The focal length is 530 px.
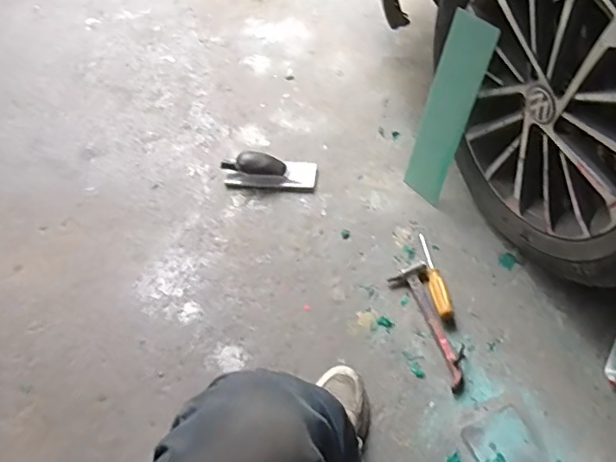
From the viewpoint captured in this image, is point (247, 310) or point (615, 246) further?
point (247, 310)

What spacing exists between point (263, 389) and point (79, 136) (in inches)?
41.80

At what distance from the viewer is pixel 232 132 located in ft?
4.192

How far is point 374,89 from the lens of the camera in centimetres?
133.1

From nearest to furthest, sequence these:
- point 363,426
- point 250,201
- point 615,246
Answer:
point 615,246
point 363,426
point 250,201

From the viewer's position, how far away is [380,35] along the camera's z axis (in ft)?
4.796

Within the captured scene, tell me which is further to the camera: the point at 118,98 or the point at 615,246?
the point at 118,98

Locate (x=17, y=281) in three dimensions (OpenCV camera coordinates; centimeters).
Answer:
(-53.1, 8.6, 107.5)

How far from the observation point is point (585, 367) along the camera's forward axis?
878 mm

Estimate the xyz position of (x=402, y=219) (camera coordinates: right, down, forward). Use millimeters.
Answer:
(200, -27, 1091)

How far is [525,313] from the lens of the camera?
943mm

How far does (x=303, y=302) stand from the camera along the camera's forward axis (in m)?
0.999

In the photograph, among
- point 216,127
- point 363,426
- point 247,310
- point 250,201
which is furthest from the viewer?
point 216,127

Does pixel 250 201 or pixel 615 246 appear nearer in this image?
pixel 615 246

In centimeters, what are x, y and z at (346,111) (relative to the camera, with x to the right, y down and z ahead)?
(10.0, -29.9, 129.8)

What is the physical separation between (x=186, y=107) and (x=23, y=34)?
55.9cm

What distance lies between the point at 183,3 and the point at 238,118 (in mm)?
572

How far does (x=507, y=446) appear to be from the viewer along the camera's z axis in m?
0.806

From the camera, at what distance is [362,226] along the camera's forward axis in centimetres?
109.2

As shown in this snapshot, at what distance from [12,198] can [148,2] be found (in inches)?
30.50

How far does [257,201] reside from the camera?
3.763ft

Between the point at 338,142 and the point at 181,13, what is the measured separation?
72.5cm

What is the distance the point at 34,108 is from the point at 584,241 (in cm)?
126.3
